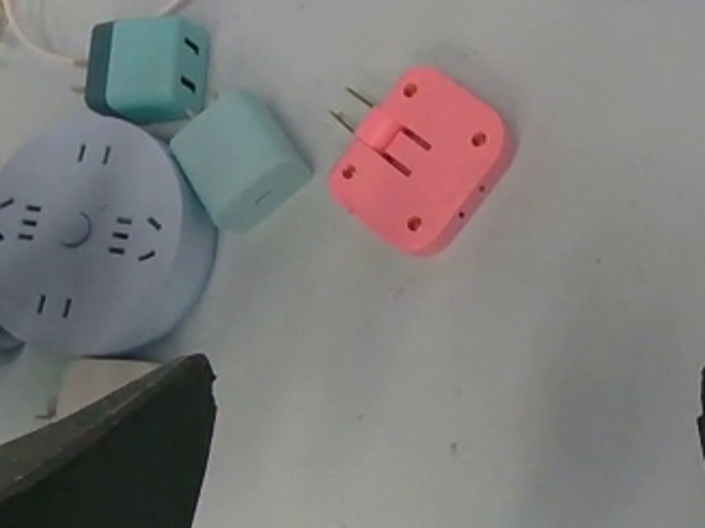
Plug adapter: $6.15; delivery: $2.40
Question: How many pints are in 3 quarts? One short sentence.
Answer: There are 6 pints in 3 quarts.

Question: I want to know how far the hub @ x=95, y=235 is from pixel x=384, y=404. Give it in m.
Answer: Approx. 0.137 m.

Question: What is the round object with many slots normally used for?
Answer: Powering several devices

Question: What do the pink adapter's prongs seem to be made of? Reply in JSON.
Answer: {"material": "metal"}

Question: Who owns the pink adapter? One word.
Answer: Unknown

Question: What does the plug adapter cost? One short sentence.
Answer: The plug adapter costs $6.15.

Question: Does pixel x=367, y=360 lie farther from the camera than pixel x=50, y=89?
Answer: Nope.

